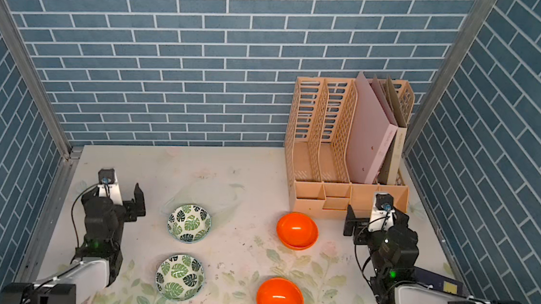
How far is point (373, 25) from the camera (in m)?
0.933
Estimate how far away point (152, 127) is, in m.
1.210
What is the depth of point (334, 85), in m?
1.075
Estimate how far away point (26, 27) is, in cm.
93.5
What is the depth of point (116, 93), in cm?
110.1
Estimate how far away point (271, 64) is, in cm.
101.6
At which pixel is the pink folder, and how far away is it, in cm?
(375, 128), 87.5 cm
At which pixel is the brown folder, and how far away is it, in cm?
(392, 162), 95.7 cm
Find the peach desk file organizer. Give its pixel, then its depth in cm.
(406, 94), 104.5 cm
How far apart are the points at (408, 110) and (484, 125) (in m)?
0.189
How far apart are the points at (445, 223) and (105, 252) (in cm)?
96.4
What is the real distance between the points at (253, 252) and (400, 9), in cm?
73.7
